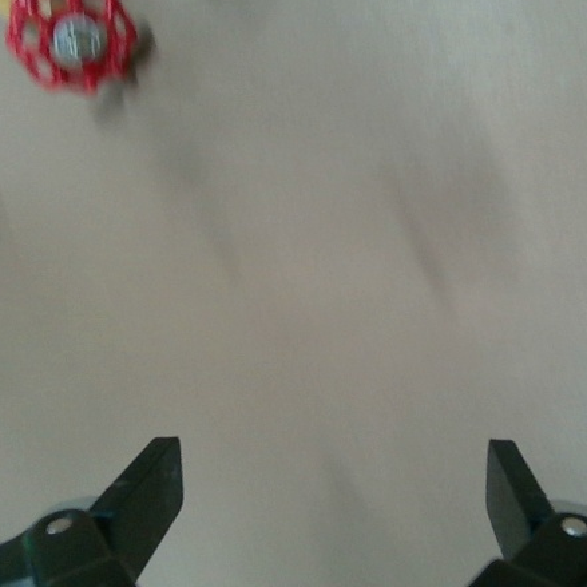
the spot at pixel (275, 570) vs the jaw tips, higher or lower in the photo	Lower.
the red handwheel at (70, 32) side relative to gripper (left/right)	Left.
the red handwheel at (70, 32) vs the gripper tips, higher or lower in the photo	Higher.
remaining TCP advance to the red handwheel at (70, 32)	2.5 in.
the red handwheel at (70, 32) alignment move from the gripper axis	Left: 4.4 in, then up: 6.2 in.
